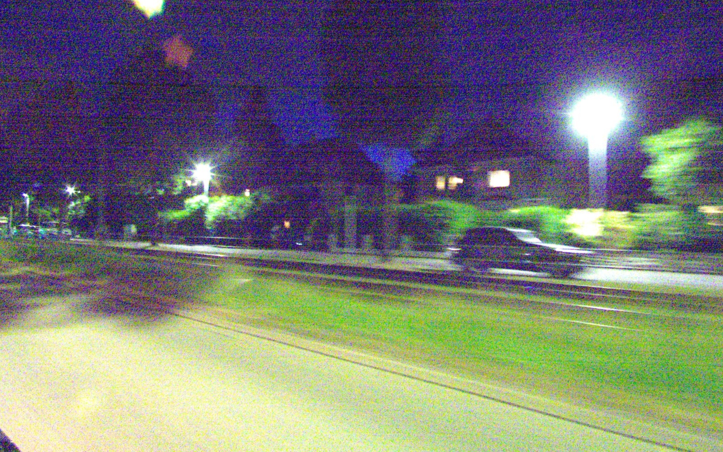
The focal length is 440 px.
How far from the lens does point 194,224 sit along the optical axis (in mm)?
37910

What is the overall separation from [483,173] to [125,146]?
2456cm

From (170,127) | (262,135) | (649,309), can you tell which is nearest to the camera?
(649,309)

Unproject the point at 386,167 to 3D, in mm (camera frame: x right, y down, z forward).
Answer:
(1010, -2301, 17992)

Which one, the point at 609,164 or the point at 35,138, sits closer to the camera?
the point at 35,138

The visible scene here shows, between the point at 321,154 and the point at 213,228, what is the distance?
1623 cm

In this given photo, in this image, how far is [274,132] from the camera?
52.8 meters

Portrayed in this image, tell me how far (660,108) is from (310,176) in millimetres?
31588

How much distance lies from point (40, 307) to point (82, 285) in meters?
2.50

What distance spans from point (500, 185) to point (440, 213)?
1063 centimetres

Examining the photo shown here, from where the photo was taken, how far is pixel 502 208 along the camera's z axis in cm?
3128

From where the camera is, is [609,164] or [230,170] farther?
[609,164]

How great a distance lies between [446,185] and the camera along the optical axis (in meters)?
34.6

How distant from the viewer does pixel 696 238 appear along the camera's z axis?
1688cm

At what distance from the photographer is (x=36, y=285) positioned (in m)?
11.3

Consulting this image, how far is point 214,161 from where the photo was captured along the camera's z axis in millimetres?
50827

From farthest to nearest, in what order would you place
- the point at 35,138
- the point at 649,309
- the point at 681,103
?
1. the point at 35,138
2. the point at 681,103
3. the point at 649,309

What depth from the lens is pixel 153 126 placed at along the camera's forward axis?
27.3 metres

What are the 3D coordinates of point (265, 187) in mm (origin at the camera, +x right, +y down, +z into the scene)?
(-10519, -4084, 48034)

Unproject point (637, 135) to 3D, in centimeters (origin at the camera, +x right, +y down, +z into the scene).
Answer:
(1282, -412, 2107)

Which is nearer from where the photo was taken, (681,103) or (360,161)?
(681,103)

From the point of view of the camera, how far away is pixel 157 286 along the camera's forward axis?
380 inches

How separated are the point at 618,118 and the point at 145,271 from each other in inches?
780
